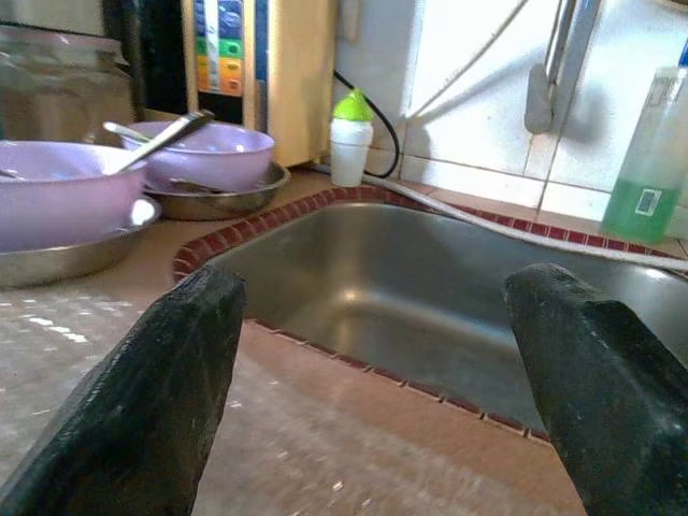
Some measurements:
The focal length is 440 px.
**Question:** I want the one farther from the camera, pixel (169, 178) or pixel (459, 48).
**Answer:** Pixel (459, 48).

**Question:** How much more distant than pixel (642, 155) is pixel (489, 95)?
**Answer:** Around 9.3 cm.

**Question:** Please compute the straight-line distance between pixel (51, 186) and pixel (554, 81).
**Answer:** Around 47.3 cm.

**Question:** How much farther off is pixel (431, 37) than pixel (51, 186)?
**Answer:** Around 29.1 cm.

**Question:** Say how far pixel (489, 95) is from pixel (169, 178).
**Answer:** Around 37.9 cm.

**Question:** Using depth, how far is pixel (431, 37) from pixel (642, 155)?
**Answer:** Around 27.3 cm.

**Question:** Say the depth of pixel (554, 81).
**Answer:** Around 46.3 cm.

